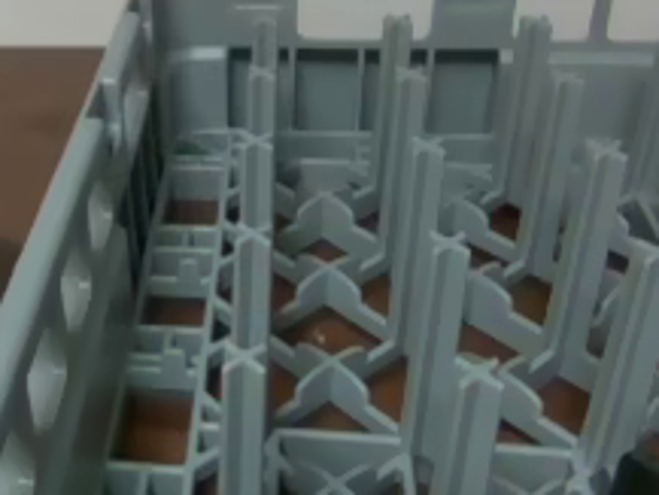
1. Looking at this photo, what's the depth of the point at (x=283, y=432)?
31.9 centimetres
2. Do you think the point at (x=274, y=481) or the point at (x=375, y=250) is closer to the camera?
The point at (x=274, y=481)
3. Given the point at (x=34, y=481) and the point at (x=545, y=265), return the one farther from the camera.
The point at (x=545, y=265)
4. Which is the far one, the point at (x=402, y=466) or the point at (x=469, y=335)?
The point at (x=469, y=335)
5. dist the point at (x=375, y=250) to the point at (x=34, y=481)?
21.0 centimetres
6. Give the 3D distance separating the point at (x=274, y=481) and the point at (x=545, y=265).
16.0 centimetres
